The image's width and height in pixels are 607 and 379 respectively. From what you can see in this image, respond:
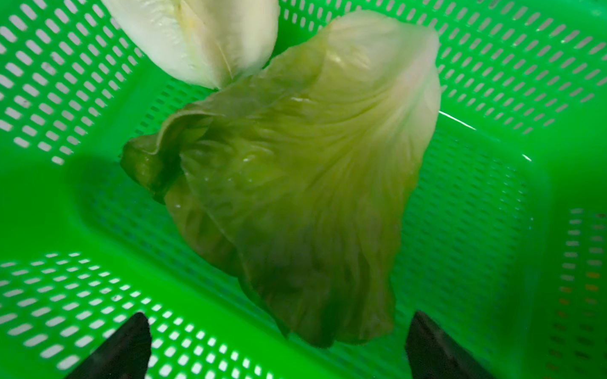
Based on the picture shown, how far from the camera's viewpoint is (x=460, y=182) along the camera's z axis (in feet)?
0.731

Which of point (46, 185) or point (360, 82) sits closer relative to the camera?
point (360, 82)

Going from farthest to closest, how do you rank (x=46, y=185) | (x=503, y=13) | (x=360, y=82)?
(x=503, y=13)
(x=46, y=185)
(x=360, y=82)

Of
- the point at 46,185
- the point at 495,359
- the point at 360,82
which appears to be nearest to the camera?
the point at 360,82

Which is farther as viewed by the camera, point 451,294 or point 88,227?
point 451,294

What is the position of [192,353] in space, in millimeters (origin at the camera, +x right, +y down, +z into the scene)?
(-60, 81, 155)

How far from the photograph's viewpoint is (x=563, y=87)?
201mm

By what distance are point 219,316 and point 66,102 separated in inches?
6.07

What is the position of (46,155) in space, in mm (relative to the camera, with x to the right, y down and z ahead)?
(-154, -19, 155)

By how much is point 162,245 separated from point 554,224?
269 millimetres

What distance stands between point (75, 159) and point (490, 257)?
11.28 inches

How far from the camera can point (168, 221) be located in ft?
0.617

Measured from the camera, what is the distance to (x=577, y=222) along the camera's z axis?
21.0 cm

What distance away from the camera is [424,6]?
18.6cm

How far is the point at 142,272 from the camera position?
0.177m

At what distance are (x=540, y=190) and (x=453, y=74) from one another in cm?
10.2

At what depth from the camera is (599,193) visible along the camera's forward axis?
0.205 m

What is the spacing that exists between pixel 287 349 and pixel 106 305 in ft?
0.352

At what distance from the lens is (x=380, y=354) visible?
0.193 meters

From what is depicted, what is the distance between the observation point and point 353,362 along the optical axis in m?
0.189

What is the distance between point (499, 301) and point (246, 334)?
0.168 m

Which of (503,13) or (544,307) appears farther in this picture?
(544,307)

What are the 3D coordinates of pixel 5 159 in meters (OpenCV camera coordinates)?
(-0.157, -0.014, 0.135)
